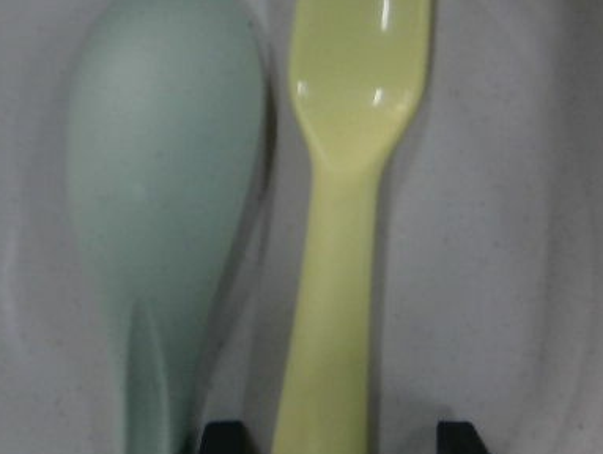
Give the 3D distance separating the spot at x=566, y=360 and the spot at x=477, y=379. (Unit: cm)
1.8 cm
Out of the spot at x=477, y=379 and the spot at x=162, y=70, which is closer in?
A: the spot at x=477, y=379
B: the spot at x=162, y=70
B
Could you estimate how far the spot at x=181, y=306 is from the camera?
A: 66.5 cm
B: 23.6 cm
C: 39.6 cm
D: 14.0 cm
D
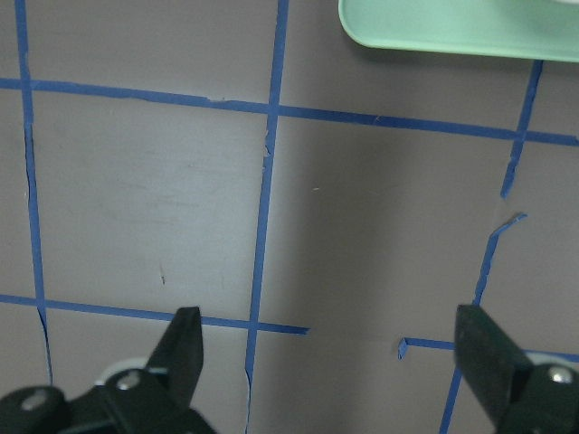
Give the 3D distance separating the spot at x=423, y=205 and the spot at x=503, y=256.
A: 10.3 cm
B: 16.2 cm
A
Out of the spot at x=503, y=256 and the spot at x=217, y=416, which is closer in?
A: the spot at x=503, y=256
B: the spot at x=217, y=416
A
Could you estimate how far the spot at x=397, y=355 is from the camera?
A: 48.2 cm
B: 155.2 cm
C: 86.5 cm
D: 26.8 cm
A
